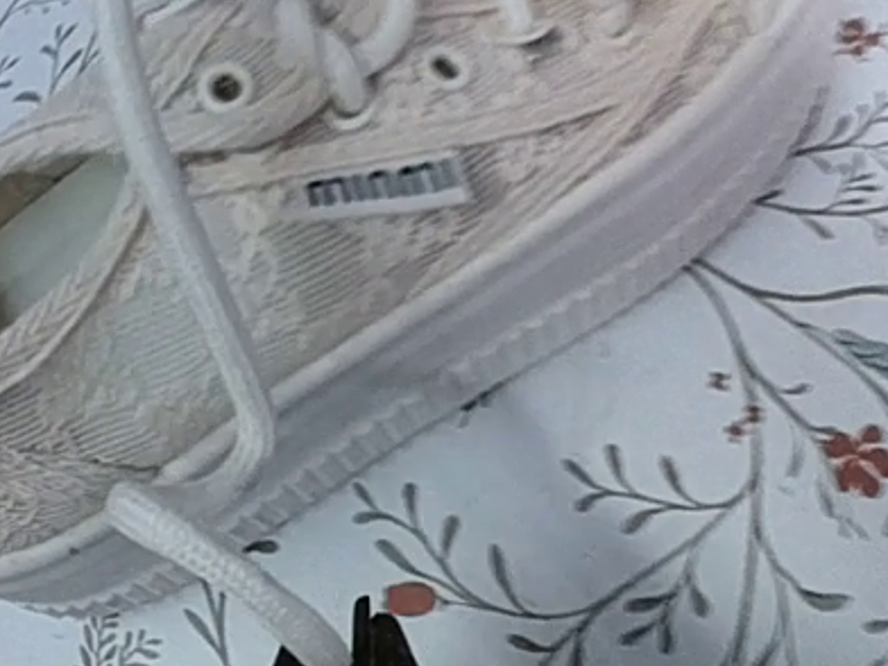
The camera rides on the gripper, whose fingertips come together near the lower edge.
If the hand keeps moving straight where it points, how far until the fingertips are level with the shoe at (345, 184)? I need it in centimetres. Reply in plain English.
Estimated 3.9 centimetres.
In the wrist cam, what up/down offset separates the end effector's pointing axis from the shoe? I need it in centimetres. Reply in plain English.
Just 4.9 centimetres up.
